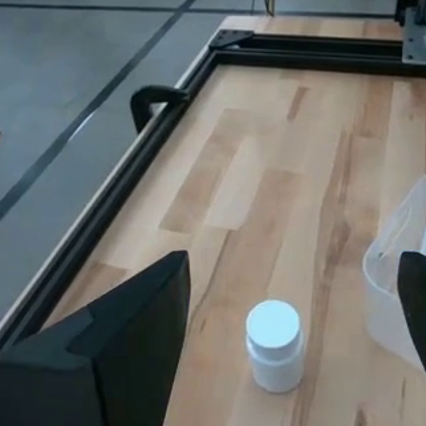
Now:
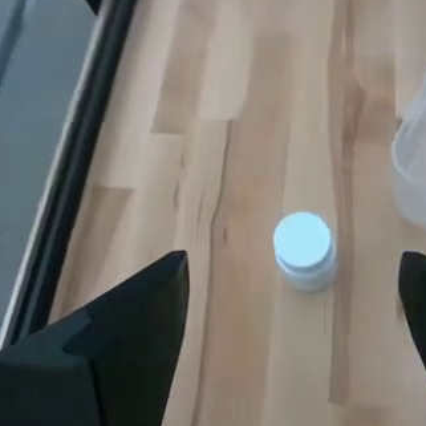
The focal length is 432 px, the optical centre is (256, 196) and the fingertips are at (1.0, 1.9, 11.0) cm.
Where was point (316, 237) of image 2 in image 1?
[286, 322]
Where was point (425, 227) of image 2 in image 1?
[390, 350]
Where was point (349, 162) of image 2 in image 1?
[329, 281]
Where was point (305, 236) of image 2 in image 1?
[277, 320]
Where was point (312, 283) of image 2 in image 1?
[276, 376]
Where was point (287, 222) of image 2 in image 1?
[262, 306]
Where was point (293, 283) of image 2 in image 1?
[258, 377]
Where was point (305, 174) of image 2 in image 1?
[288, 284]
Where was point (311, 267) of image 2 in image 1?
[278, 351]
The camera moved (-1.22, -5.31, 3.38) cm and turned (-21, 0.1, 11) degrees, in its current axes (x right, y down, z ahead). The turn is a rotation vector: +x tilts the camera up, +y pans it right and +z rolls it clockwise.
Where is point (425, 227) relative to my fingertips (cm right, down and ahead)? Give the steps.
In image 1: (390, 350)
Lens distortion: small
With the camera's turn undone = (390, 350) rotated by (21, -0.1, -11) degrees = (394, 160)
Disparity in y = 160 - 227 = -67 px
Pixels from centre = 160 - 196 = -36 px
Depth = (focal length * move down - pixels from centre * move ahead) / disparity = (432 * (-5.31) - (-36) * 3.38) / (-67) = (-2293.92 - (-121.68)) / (-67) = -2172.24 / (-67) = 32.4 cm
Right of the camera = (x - centre x) * depth / focal length = (425 - 256) * 32.4 / 432 = 12.7 cm
Down from the camera = (y - centre y) * depth / focal length = (227 - 196) * 32.4 / 432 = 2.3 cm
Offset = (right, down, depth) - fingertips = (12.7, 2.3, 32.4) - (1.0, 1.9, 11.0) = (11.7, 0.4, 21.4) cm
Is that point where the fingertips would close? no
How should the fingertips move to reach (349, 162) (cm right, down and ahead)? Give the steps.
In image 1: (329, 281)
Lens distortion: small
With the camera's turn undone = (329, 281) rotated by (21, -0.1, -11) degrees = (328, 106)
Disparity in y = 106 - 162 = -56 px
Pixels from centre = 106 - 196 = -90 px
Depth = (focal length * move down - pixels from centre * move ahead) / disparity = (432 * (-5.31) - (-90) * 3.38) / (-56) = (-2293.92 - (-304.2)) / (-56) = -1989.72 / (-56) = 35.5 cm
Right of the camera = (x - centre x) * depth / focal length = (349 - 256) * 35.5 / 432 = 7.6 cm
Down from the camera = (y - centre y) * depth / focal length = (162 - 196) * 35.5 / 432 = -2.8 cm
Offset = (right, down, depth) - fingertips = (7.6, -2.8, 35.5) - (1.0, 1.9, 11.0) = (6.6, -4.7, 24.5) cm
Is that point where the fingertips would close? no
